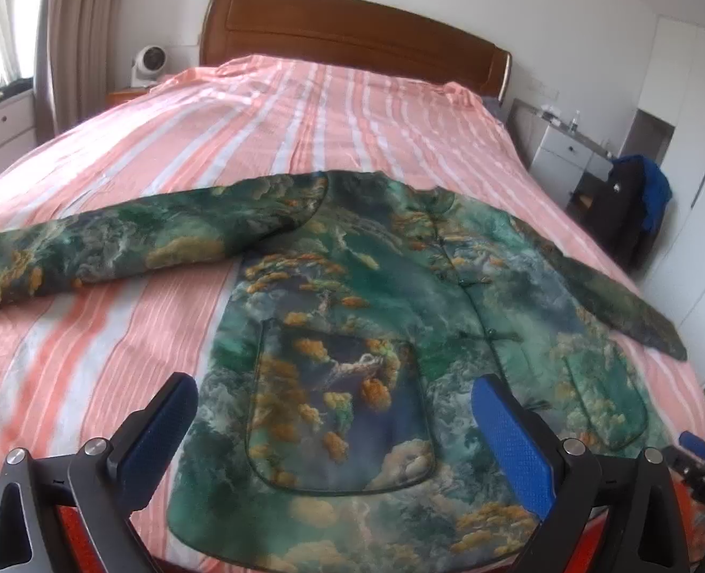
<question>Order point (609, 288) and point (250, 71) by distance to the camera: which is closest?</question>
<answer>point (609, 288)</answer>
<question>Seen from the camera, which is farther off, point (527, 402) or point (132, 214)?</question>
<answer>point (132, 214)</answer>
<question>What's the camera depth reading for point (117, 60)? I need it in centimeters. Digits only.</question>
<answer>139.9</answer>
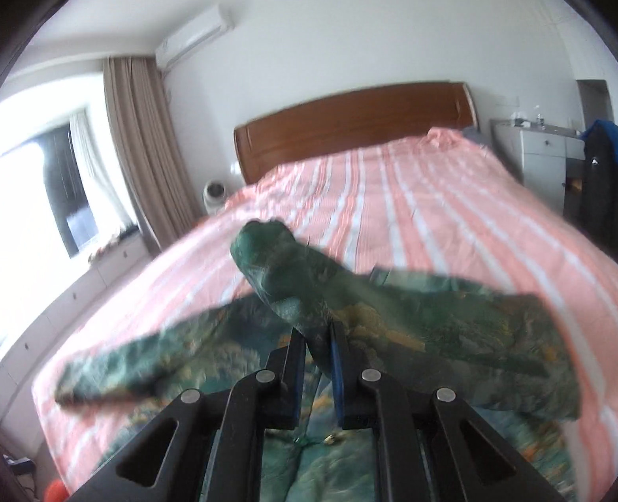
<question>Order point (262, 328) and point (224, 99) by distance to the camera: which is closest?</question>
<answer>point (262, 328)</answer>
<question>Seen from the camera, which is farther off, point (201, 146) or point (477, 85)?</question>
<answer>point (201, 146)</answer>
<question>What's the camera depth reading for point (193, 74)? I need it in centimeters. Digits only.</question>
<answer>167.9</answer>
